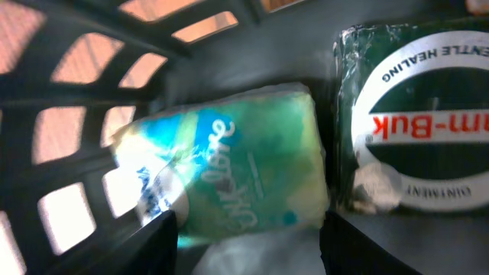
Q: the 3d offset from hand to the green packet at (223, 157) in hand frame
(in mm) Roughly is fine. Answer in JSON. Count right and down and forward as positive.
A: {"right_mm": -7, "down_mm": -27, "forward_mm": 5}
